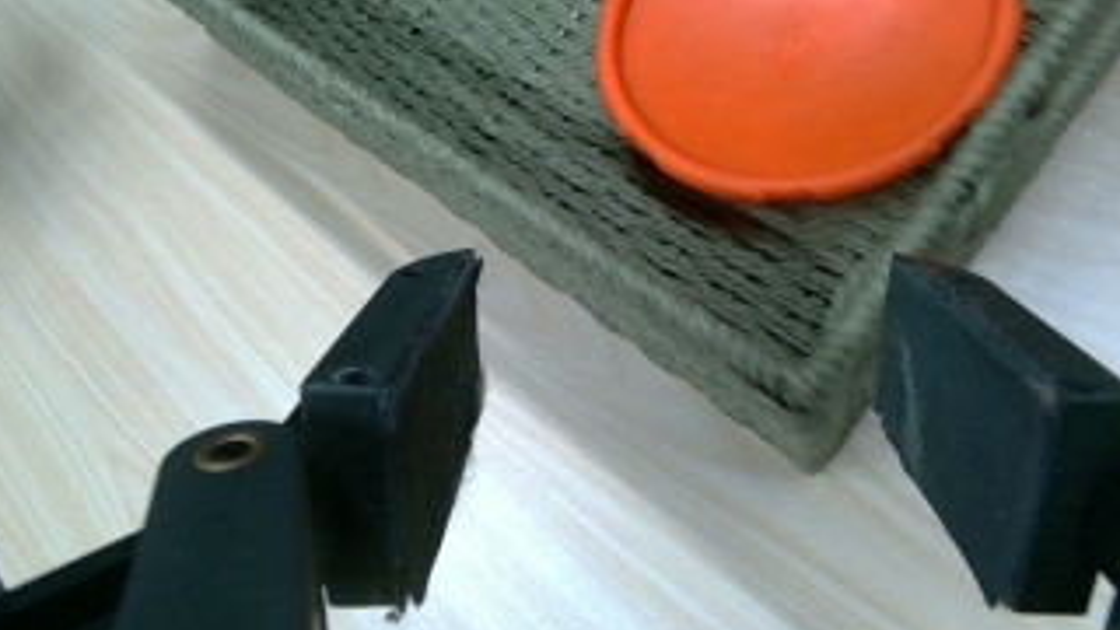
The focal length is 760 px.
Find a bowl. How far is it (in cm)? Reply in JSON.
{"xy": [810, 22], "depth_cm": 28.0}
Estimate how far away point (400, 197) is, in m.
0.33
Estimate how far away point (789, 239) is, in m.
0.27
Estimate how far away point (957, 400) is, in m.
0.08
